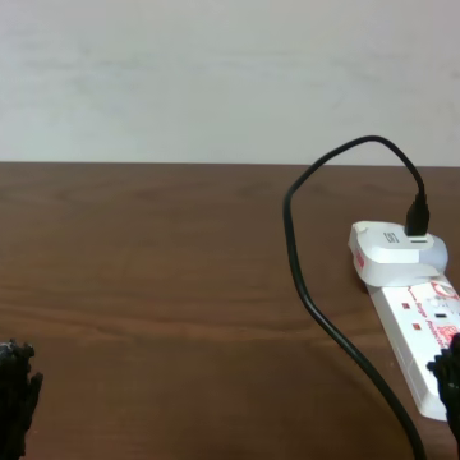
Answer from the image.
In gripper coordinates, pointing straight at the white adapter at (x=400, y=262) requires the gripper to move down.
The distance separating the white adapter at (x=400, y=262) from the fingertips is 272 mm.
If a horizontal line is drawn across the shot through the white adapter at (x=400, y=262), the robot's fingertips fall below it.
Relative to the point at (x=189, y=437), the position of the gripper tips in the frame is higher.
